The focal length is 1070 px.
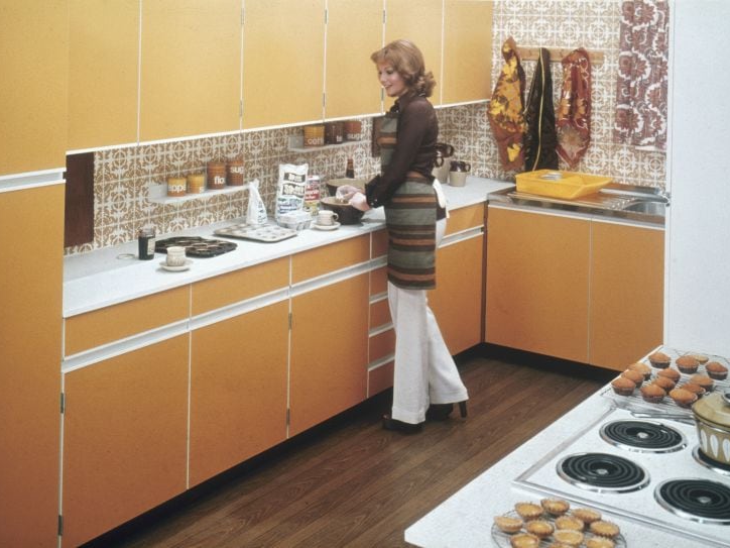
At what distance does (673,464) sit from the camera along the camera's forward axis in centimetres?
241

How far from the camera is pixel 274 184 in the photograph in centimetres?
502

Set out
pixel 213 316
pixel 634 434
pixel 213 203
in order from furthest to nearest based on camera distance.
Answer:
pixel 213 203
pixel 213 316
pixel 634 434

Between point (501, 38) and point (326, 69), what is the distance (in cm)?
166

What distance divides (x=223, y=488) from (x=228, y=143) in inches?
59.4

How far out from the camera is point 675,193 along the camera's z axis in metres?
3.18

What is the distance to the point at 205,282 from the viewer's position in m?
3.87

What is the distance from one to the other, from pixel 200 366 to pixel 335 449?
0.93 metres

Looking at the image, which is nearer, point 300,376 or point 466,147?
point 300,376

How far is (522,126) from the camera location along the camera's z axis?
593 cm

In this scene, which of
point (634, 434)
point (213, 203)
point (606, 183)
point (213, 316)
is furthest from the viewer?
point (606, 183)

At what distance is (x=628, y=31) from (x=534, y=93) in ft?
1.95

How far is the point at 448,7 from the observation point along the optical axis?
18.1 feet

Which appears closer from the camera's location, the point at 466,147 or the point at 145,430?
the point at 145,430

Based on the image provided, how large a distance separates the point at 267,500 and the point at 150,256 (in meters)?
1.03

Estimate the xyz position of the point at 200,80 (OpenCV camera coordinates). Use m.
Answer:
(-0.62, -0.73, 4.01)

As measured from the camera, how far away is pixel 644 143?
5578 mm

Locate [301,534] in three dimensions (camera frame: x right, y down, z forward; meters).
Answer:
(-0.23, 0.93, 3.83)

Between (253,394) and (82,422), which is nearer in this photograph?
(82,422)

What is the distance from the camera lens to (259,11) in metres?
4.26

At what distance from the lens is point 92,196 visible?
407 centimetres

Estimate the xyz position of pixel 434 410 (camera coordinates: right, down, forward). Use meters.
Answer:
(0.32, 0.63, 4.92)

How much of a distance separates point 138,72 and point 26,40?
2.45 feet
